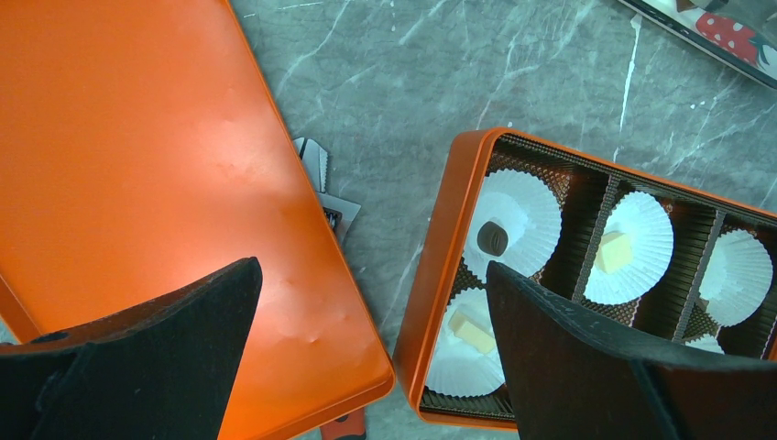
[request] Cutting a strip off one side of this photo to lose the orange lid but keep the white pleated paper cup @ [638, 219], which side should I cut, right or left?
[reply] left
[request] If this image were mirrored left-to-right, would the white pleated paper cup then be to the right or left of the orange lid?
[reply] left
